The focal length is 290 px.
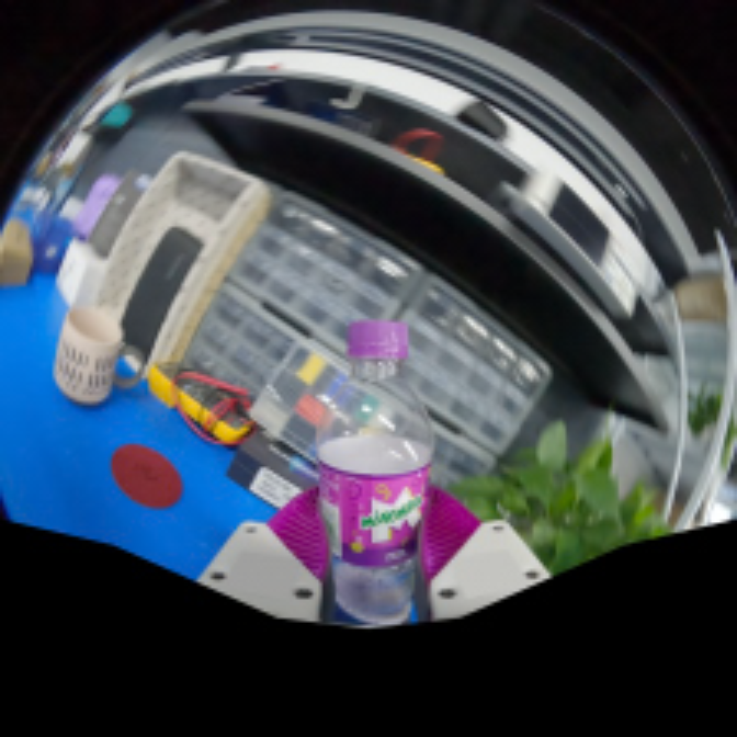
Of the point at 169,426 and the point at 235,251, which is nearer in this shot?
the point at 169,426

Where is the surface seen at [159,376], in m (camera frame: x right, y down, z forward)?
(-0.303, 0.013, 0.334)

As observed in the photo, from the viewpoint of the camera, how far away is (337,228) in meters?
0.414

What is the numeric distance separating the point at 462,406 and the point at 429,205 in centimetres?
30.6

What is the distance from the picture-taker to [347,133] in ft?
0.895

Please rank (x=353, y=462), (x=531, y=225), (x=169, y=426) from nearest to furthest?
(x=353, y=462) < (x=531, y=225) < (x=169, y=426)

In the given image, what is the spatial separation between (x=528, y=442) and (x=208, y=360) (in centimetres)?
71.2

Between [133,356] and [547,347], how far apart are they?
745mm

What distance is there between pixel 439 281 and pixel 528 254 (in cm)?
15.3

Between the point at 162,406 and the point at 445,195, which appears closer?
the point at 445,195

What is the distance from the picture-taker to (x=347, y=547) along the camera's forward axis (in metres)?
0.104

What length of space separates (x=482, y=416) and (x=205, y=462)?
1.364 ft

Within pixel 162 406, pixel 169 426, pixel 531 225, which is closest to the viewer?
pixel 531 225

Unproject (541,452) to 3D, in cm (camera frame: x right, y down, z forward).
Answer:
(21.4, 10.6, 30.2)

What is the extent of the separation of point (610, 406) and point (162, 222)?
108.4 centimetres

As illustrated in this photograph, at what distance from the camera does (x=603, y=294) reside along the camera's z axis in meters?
0.273

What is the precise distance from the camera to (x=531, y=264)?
0.302 meters

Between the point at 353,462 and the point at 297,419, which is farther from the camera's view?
the point at 297,419

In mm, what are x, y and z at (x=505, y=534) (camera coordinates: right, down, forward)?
(49, 61, 83)

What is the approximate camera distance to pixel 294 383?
0.387 m

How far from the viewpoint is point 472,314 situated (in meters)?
0.422

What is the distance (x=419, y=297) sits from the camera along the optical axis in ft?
1.375

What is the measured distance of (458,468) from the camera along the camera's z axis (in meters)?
0.451
